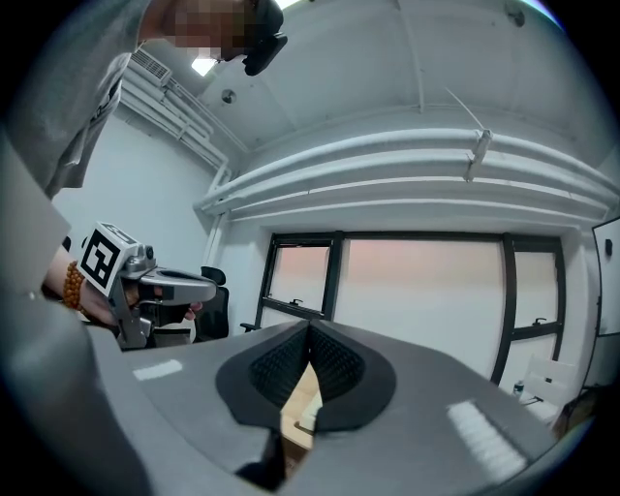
Input: Estimate the distance from the camera to point (x=430, y=176).
(a) 9 cm (b) 19 cm (c) 37 cm (d) 74 cm
Output: (d) 74 cm
Input: In terms of distance to the camera, which is greater: point (x=361, y=138) or point (x=392, y=324)?
(a) point (x=361, y=138) (b) point (x=392, y=324)
Output: (b) point (x=392, y=324)
Input: how far is point (x=386, y=263) from point (x=251, y=303) in real life
(a) 153 cm (b) 261 cm
Output: (a) 153 cm
Input: depth of point (x=336, y=295)
(a) 206 cm (b) 136 cm
Output: (b) 136 cm
Input: Point (x=255, y=182) is it farther from camera than point (x=251, y=303)?
(a) No (b) Yes
Output: (a) No
